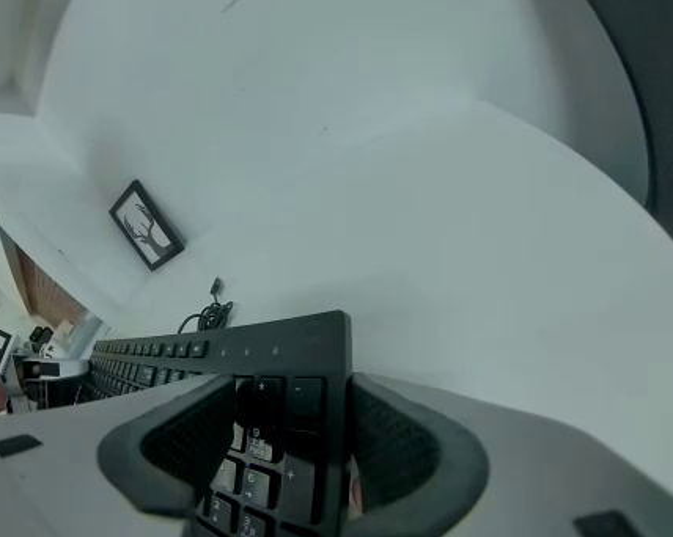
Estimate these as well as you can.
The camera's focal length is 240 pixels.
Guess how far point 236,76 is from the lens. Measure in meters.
About 0.27 m
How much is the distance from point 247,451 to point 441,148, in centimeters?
About 30 cm
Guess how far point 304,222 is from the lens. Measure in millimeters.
About 263 mm
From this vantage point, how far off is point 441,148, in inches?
About 9 in
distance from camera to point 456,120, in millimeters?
About 257 mm
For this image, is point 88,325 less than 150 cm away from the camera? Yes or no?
Yes
